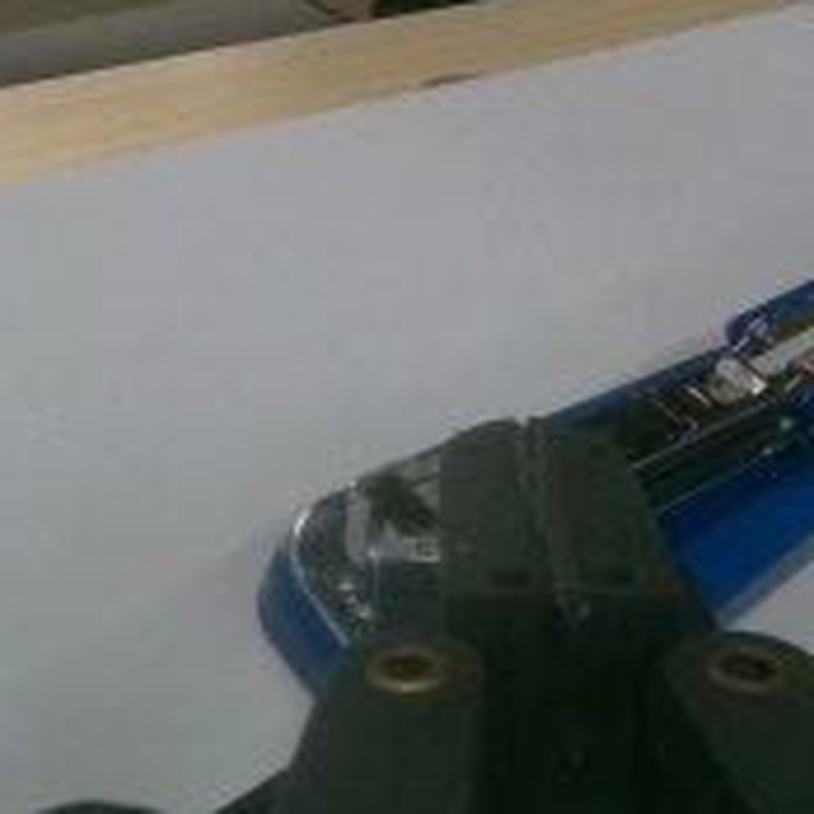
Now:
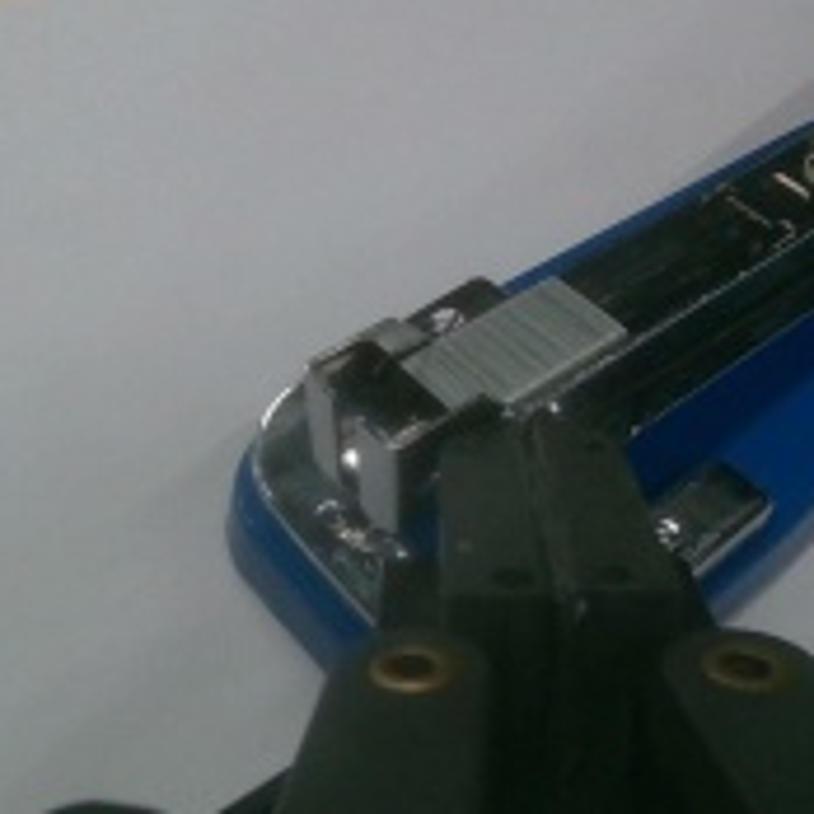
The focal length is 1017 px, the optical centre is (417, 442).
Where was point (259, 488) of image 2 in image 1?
[293, 569]
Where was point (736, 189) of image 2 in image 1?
[658, 392]
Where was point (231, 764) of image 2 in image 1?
[250, 772]
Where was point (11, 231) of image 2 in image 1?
[94, 351]
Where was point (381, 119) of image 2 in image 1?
[393, 299]
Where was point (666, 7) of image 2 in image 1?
[623, 238]
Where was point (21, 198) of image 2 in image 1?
[103, 326]
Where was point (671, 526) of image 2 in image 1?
hidden
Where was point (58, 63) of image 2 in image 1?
[136, 220]
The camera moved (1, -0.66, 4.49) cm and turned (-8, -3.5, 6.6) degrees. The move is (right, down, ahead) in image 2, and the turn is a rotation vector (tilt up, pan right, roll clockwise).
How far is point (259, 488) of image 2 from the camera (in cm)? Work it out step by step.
Match in image 1: (293, 569)
Lens distortion: small
With the camera's turn undone = (293, 569) rotated by (8, 3.5, -6.6) degrees = (363, 436)
Parallax in x = 363 - 259 = 104 px
Pixels from centre = 363 - 417 = -54 px
Depth = (focal length * move right - pixels from centre * move ahead) / parallax = (1017 * 1 - (-54) * 4.49) / 104 = (1017 - (-242.46)) / 104 = 1259.46 / 104 = 12.1 cm
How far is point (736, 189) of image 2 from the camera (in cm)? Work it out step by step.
Match in image 1: (658, 392)
Lens distortion: small
With the camera's turn undone = (658, 392) rotated by (8, 3.5, -6.6) degrees = (714, 214)
Parallax in y = 214 - 189 = 25 px
Pixels from centre = 214 - 442 = -228 px
Depth = (focal length * move down - pixels from centre * move ahead) / parallax = (1017 * (-0.66) - (-228) * 4.49) / 25 = (-671.22 - (-1023.72)) / 25 = 352.5 / 25 = 14.1 cm
